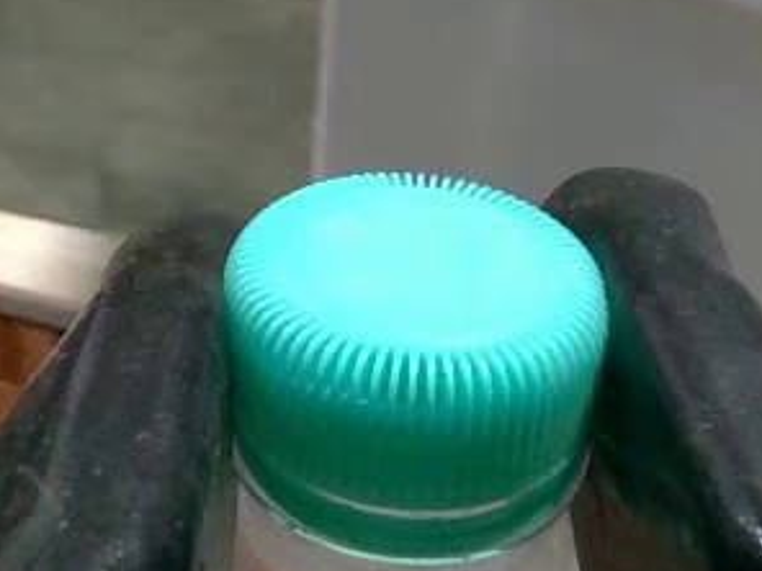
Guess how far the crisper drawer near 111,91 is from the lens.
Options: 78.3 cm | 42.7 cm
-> 78.3 cm
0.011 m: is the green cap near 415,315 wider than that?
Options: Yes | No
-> Yes
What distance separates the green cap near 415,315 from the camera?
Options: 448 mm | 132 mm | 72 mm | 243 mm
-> 72 mm
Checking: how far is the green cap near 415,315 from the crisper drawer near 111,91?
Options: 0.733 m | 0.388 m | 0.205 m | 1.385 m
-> 0.733 m
